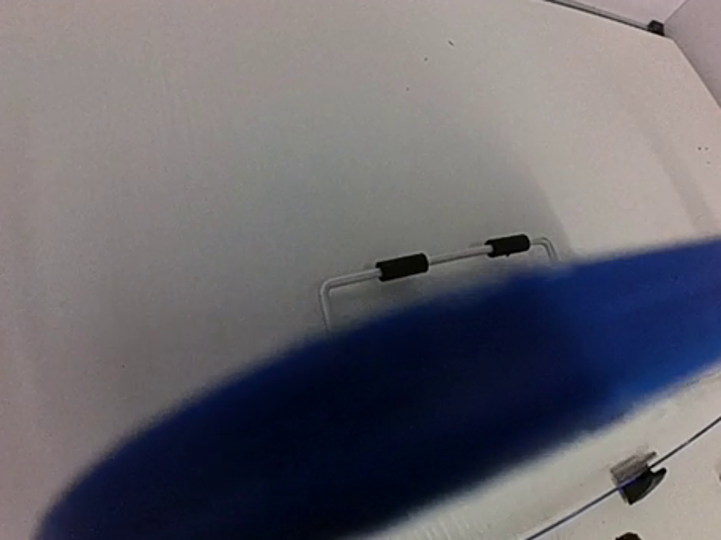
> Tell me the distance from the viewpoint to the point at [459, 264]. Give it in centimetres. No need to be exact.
30 centimetres
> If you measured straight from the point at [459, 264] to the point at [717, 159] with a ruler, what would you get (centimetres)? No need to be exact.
43 centimetres
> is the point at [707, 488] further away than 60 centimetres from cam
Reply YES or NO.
NO
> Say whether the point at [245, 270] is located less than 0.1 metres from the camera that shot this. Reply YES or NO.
NO
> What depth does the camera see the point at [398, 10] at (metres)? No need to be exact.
0.40 metres
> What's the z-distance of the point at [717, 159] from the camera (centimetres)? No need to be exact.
52 centimetres
